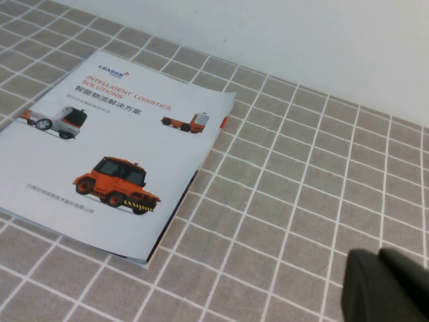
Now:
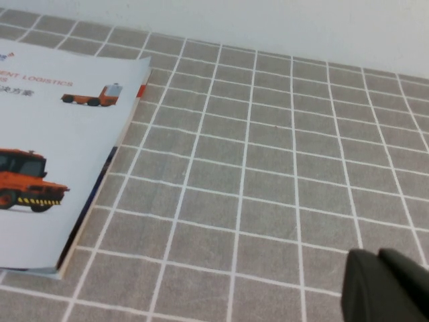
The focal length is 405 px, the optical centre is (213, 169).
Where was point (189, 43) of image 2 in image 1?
[270, 79]
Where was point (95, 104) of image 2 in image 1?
[186, 129]
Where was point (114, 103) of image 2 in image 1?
[201, 131]
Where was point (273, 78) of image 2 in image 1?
[338, 125]
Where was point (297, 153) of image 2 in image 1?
[343, 201]
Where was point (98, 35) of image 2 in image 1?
[195, 62]
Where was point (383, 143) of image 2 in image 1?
[422, 205]
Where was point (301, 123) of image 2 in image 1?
[353, 173]
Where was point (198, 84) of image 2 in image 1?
[271, 121]
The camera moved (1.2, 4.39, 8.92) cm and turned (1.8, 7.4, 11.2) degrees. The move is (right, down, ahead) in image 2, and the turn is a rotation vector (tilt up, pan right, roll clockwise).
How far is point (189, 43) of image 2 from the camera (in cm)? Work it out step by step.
In image 1: (270, 79)
Lens distortion: small
Corrected for the turn = (270, 79) rotated by (-1.8, -7.4, -11.2) degrees = (200, 89)
Parallax in y = 89 - 43 = 46 px
Pixels from centre = 89 - 169 = -80 px
Depth = (focal length · move down - pixels from centre · move ahead) / parallax = (405 · 4.39 - (-80) · 8.92) / 46 = (1777.95 - (-713.6)) / 46 = 2491.55 / 46 = 54.2 cm
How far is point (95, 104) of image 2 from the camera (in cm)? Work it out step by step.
In image 1: (186, 129)
Lens distortion: small
Corrected for the turn = (186, 129) rotated by (-1.8, -7.4, -11.2) degrees = (127, 152)
Parallax in y = 152 - 104 = 48 px
Pixels from centre = 152 - 169 = -17 px
Depth = (focal length · move down - pixels from centre · move ahead) / parallax = (405 · 4.39 - (-17) · 8.92) / 48 = (1777.95 - (-151.64)) / 48 = 1929.59 / 48 = 40.2 cm
